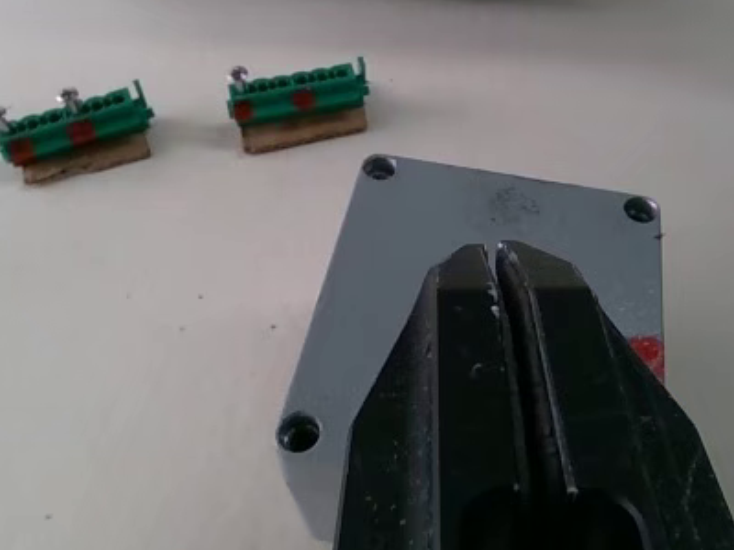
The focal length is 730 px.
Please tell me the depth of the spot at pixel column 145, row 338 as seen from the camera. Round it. approximately 0.21 m
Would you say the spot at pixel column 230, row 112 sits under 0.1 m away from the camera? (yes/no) no
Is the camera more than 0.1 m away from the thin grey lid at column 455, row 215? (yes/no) yes
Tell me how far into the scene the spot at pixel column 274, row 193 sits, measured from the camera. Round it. approximately 0.24 m
